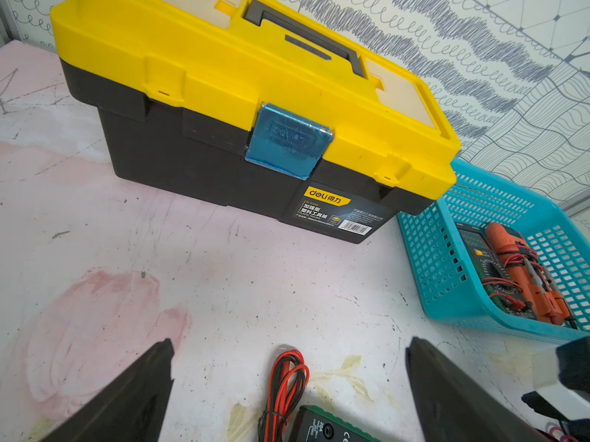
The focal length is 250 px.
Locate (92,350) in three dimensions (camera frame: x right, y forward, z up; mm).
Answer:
(-162, 198, -97)

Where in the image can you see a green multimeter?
(325, 428)

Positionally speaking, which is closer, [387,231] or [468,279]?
[468,279]

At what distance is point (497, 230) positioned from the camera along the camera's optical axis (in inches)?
18.51

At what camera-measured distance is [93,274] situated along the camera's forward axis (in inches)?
8.89

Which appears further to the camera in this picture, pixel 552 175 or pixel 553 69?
pixel 552 175

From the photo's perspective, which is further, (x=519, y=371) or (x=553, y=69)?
(x=553, y=69)

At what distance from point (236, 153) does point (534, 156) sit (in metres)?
0.652

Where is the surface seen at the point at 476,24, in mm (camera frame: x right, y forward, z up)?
(263, 358, 267)

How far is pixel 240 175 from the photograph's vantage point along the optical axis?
26.8cm

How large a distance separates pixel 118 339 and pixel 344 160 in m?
0.244

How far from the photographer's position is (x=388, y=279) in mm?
357

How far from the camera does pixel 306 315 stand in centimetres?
28.4

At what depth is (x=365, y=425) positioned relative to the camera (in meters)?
0.247

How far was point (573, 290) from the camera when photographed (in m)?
0.428

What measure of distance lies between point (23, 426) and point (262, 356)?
0.169 metres

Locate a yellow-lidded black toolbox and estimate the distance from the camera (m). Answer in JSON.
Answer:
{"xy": [248, 95], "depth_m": 0.190}

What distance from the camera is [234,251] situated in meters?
0.292

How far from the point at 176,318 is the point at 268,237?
13.3 cm
